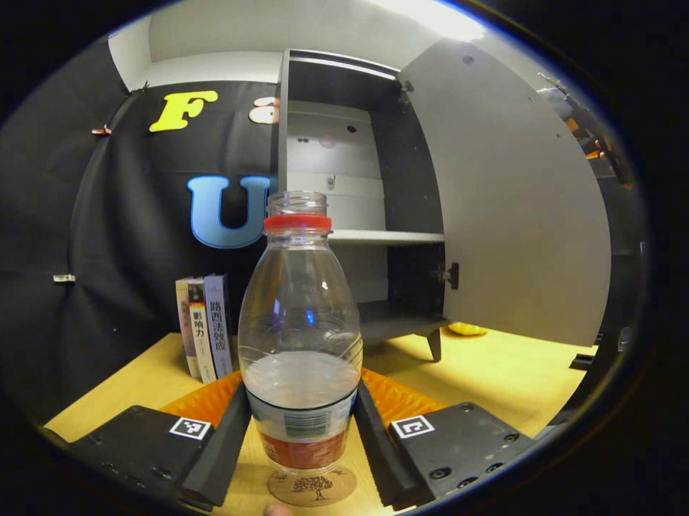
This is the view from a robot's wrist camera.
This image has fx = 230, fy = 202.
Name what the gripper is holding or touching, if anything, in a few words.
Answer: a clear plastic bottle
Work out which of the surface at (129,198) and the surface at (223,300) is closer to the camera.
Answer: The surface at (223,300) sits closer.
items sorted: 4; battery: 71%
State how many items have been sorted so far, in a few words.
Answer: 4 items
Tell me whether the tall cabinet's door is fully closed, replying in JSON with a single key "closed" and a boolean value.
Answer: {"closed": false}
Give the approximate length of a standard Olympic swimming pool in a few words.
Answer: 50 metres
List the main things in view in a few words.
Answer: bottle, gripper, books, cabinet, colourful letters, round coaster, black cloth
